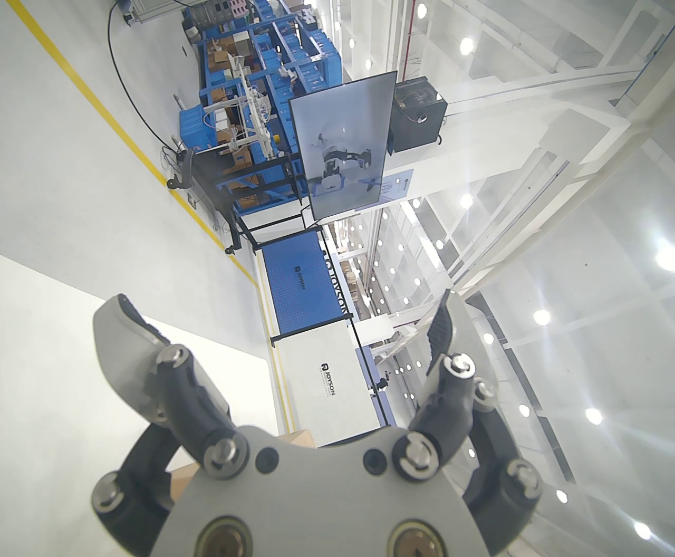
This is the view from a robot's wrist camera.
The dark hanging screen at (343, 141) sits 7.5 ft from the camera.
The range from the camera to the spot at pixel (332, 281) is 12.2 ft.
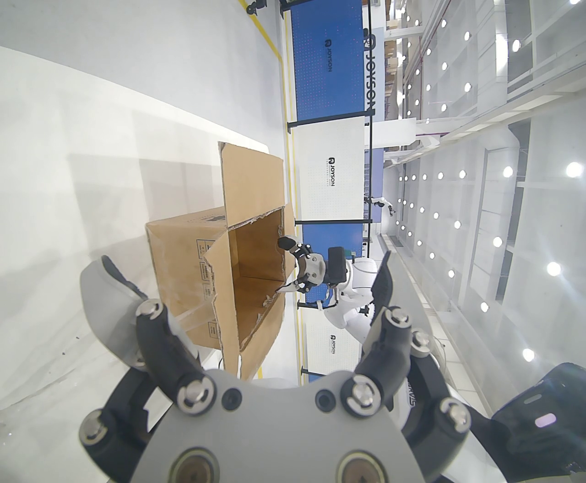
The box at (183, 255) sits 1.2 ft from the camera.
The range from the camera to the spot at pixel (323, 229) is 11.2 ft.
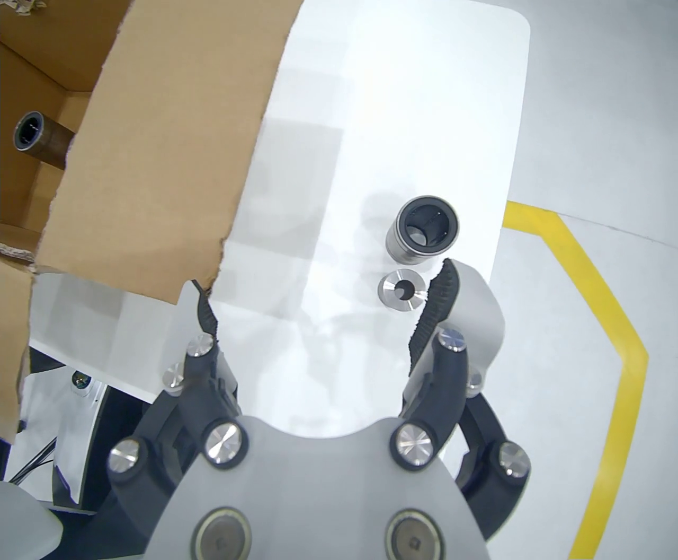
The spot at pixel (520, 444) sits 2.4 ft from the camera.
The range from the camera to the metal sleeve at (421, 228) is 0.9 ft.
